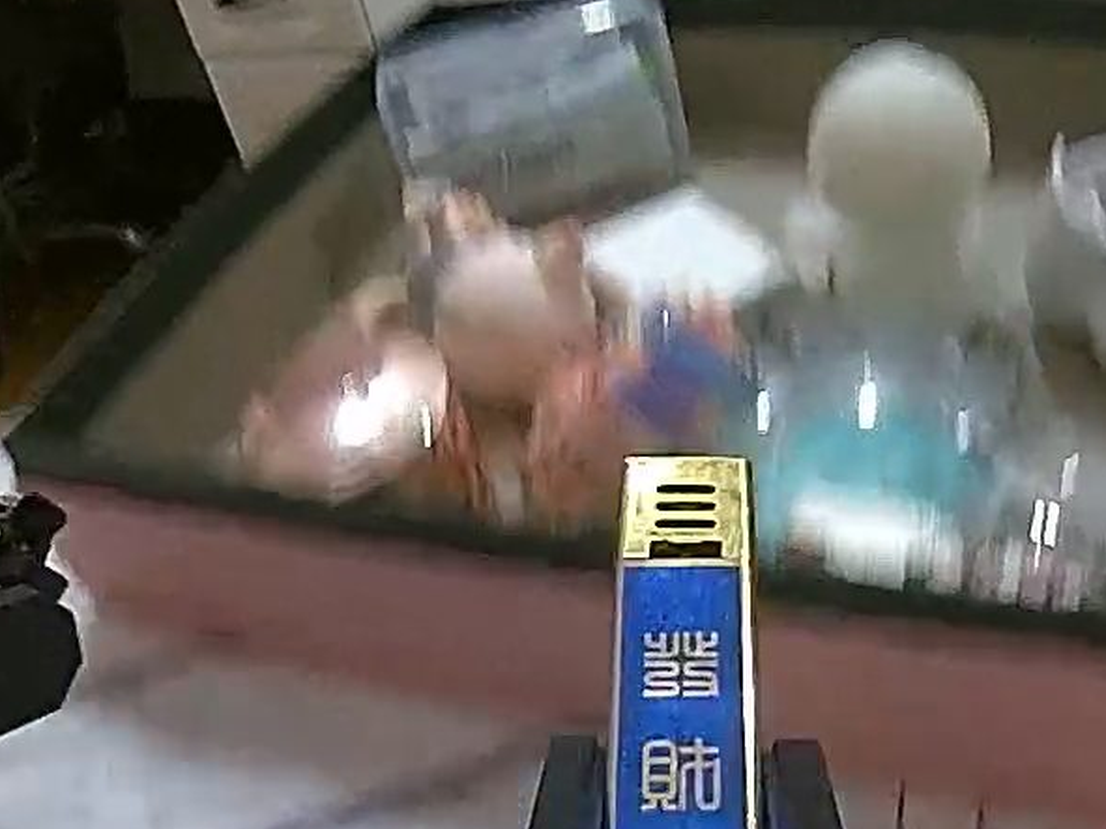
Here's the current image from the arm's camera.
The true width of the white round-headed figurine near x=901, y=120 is 0.040 metres.
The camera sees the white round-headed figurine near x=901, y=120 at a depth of 0.244 metres.
